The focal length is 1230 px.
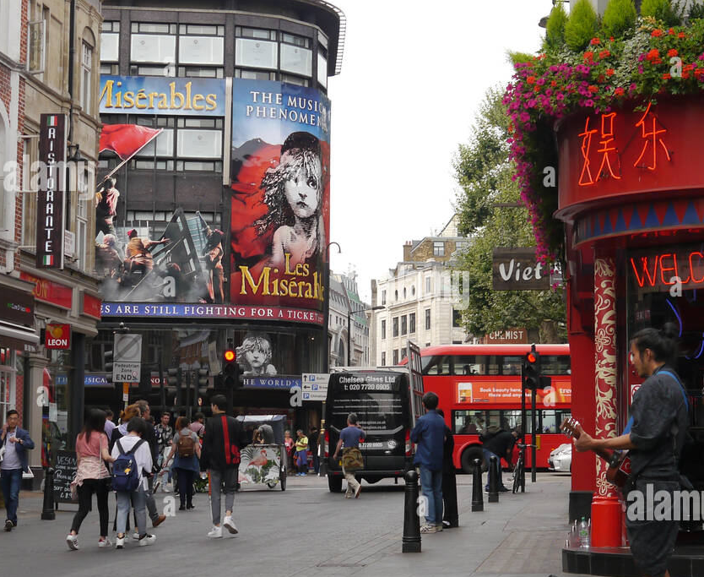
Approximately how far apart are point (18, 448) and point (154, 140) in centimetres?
4417

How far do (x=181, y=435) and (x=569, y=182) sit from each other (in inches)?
604

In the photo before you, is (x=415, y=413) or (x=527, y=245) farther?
(x=527, y=245)

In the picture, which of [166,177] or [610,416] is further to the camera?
[166,177]

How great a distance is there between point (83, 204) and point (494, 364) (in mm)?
16577

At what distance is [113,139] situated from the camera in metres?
63.3

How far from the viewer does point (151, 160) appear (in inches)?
2531

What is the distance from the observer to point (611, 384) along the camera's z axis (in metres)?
12.9

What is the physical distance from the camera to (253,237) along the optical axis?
207 ft

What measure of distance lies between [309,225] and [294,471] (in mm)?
14239

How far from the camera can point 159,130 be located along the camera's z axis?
63.9 metres

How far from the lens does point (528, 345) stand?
45.9 m

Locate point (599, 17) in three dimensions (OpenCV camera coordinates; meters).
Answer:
(2.62, -2.86, 13.01)

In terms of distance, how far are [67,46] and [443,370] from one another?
60.4 ft

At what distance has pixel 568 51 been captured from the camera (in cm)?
1266

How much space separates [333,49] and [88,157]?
3569cm

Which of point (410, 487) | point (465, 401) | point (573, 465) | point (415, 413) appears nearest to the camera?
point (410, 487)

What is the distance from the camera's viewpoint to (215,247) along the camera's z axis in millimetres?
63134

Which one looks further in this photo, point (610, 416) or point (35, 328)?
point (35, 328)

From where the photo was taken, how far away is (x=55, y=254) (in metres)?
30.5

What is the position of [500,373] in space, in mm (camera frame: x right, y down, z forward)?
(5445, 3116, 44871)

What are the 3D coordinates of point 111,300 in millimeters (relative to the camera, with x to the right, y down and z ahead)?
(-12020, 607, 62754)

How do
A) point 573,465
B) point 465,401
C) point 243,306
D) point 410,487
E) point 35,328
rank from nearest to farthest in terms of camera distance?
point 410,487 → point 573,465 → point 35,328 → point 465,401 → point 243,306
